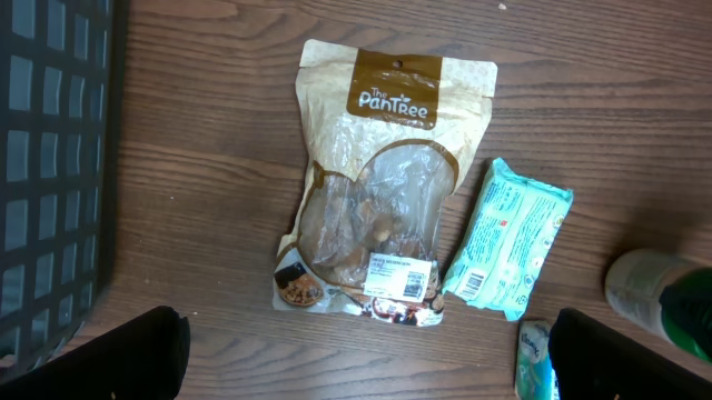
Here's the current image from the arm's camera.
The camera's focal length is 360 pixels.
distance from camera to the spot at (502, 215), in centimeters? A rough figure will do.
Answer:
29 centimeters.
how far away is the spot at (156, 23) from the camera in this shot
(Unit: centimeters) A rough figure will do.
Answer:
29 centimeters.
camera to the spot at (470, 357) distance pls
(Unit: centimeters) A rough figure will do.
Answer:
34 centimeters.
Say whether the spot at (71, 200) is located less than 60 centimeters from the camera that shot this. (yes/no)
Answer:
Yes.
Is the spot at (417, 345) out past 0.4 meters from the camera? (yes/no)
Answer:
No.
